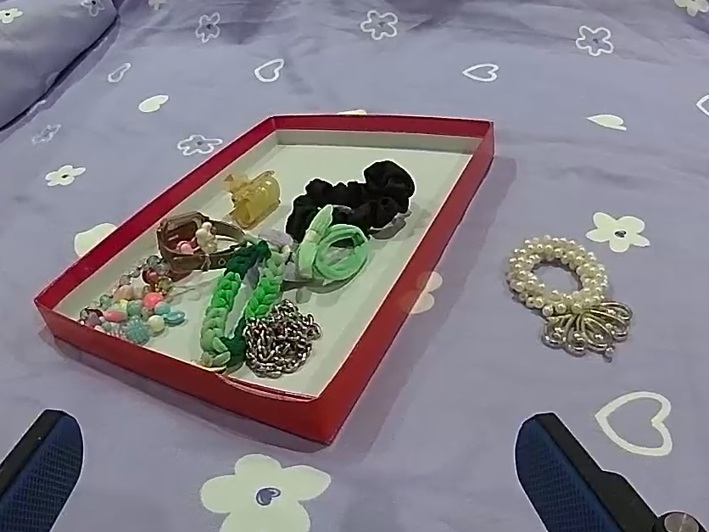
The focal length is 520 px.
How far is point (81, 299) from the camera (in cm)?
32.3
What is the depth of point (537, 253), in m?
0.273
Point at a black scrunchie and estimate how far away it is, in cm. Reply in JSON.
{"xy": [357, 191], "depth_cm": 34.7}
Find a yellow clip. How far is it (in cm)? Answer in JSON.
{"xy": [254, 196], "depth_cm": 36.7}
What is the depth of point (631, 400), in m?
0.187
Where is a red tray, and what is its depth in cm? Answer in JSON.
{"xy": [191, 378], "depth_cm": 22.4}
